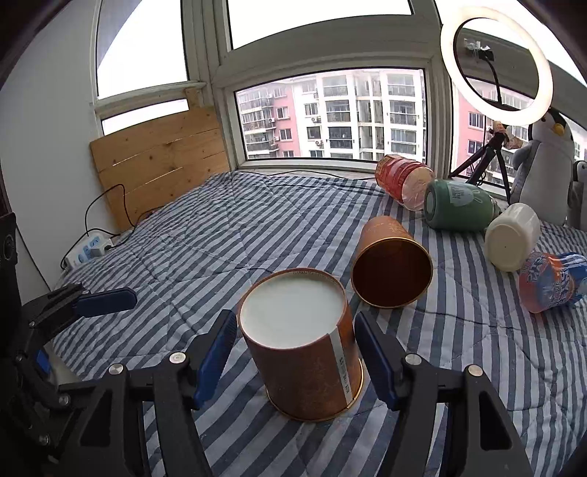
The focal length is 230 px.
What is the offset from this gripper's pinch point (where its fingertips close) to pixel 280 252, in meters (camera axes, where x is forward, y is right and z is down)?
(0.168, -0.019, -0.040)

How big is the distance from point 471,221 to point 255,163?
2.352 ft

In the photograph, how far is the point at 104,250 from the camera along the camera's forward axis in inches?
15.29

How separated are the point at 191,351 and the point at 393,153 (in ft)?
2.189

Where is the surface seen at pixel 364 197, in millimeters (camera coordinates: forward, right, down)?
(411, 135, -110)

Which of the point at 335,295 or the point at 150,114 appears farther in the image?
the point at 150,114

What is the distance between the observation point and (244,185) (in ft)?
1.822

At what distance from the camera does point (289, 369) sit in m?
0.091

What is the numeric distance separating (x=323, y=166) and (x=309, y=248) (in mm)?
436

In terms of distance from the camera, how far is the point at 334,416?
0.399ft

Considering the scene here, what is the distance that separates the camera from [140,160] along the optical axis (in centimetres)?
49.2

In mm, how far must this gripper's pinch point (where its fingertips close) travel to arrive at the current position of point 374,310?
103

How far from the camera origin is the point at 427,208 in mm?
311

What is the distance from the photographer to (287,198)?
45.4cm

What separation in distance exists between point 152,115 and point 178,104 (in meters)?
0.111

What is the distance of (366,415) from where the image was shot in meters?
0.121

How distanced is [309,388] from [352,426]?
0.059 metres

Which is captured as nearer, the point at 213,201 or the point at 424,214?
the point at 424,214

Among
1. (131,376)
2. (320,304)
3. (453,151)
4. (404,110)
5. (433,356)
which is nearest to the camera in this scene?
(131,376)

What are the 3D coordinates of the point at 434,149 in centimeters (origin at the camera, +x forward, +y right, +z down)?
(44.9, 35.8, -26.9)

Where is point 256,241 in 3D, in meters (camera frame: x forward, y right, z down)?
(0.330, -0.055, -0.020)

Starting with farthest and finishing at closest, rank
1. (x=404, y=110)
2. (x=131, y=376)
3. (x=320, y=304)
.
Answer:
(x=404, y=110)
(x=320, y=304)
(x=131, y=376)

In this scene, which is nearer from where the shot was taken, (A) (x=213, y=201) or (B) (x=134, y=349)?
(B) (x=134, y=349)

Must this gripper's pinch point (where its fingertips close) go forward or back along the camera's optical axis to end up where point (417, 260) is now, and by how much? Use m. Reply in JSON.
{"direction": "forward", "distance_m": 0.056}

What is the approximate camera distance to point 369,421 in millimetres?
116

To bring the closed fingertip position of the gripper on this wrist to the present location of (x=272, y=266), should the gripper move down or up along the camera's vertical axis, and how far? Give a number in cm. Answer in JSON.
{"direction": "up", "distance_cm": 2.2}

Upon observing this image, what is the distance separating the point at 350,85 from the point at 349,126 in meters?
0.131
